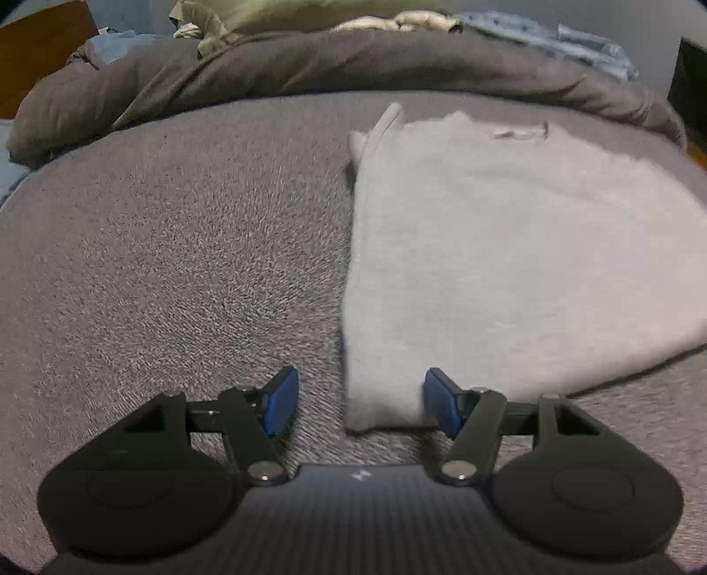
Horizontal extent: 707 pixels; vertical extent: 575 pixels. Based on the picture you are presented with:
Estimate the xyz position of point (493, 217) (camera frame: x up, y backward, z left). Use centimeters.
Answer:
(7.2, -27.6, -12.0)

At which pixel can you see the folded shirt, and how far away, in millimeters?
(507, 265), 240 millimeters

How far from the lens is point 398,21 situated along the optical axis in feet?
2.278

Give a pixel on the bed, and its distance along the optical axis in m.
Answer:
[177, 265], 0.274 m

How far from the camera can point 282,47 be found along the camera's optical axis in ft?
1.649

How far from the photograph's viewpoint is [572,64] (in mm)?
569

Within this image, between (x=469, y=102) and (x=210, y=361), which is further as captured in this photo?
(x=469, y=102)

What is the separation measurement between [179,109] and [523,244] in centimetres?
70.8

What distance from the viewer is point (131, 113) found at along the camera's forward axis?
0.525 m

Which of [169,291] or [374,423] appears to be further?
[169,291]

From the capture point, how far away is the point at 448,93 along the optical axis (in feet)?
1.795

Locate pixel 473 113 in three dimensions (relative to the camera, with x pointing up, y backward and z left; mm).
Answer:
(319, -481, -194)

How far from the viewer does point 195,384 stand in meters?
0.204

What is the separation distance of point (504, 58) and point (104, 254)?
2.582ft

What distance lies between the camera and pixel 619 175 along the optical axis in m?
0.365

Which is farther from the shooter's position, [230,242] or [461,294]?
[230,242]

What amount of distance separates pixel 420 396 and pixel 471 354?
4.2 cm

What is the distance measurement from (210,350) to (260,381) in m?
0.049

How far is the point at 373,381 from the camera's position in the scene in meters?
0.172
